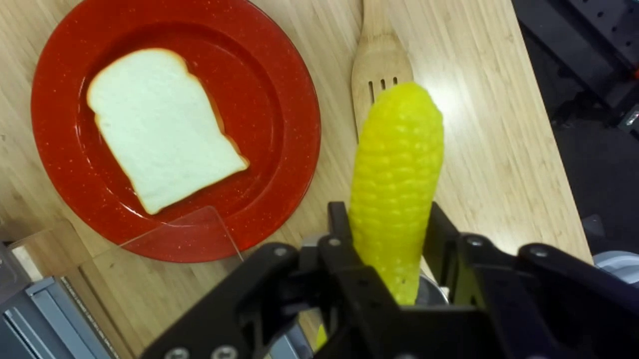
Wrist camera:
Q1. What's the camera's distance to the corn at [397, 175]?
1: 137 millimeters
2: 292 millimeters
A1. 1: 137 millimeters

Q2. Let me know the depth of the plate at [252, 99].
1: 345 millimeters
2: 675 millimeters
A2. 1: 345 millimeters

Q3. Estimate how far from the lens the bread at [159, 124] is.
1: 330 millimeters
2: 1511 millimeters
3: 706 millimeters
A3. 1: 330 millimeters

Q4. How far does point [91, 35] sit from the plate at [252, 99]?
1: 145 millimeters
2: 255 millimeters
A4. 1: 145 millimeters

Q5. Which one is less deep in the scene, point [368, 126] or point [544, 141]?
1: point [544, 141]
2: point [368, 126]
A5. 2: point [368, 126]

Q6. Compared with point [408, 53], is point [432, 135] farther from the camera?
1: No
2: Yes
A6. 1: No

